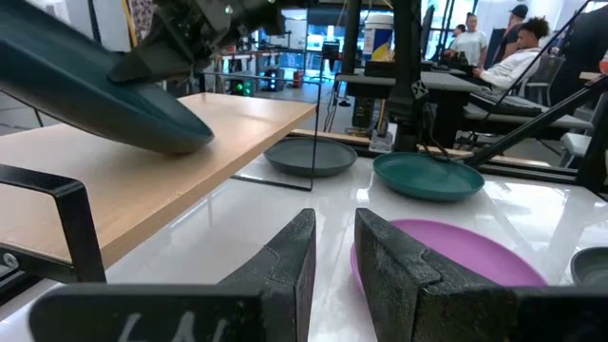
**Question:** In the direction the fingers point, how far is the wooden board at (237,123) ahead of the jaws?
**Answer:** approx. 9.8 in

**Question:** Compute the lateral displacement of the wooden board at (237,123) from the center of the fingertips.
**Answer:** 3.5 in left

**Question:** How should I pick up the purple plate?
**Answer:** Grip it gently by the rim and keep it level as you lift.

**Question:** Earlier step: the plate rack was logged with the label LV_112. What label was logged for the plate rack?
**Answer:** It was LV_112.

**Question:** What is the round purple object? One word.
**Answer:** Plate

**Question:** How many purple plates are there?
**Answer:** There is one purple plate.

